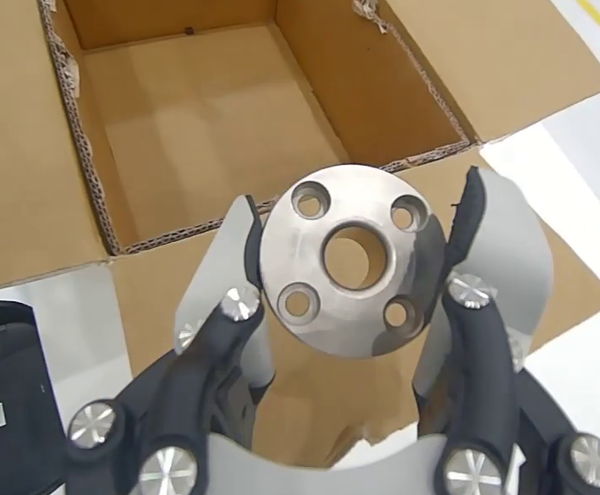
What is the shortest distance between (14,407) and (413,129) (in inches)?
26.54

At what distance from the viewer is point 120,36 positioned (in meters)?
0.415

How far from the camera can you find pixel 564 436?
7.1 centimetres

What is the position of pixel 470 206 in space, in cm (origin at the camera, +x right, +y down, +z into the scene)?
(4.2, -0.9, 10.0)

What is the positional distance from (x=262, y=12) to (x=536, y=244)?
463 millimetres

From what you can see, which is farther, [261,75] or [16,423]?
[16,423]

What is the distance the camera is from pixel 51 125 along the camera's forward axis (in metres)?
0.213

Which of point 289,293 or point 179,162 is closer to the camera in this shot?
point 289,293

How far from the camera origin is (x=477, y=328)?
7.9 centimetres

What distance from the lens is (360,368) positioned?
7.36 inches

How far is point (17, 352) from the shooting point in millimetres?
653

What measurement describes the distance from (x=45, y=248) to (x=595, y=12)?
2586 mm

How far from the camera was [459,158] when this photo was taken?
25.3 centimetres

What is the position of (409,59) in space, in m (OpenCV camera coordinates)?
(0.077, -0.137, 0.284)

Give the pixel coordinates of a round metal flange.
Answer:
(349, 262)

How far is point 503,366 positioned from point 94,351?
1.113 feet

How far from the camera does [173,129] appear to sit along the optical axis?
0.402 meters

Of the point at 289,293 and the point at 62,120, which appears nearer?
the point at 289,293
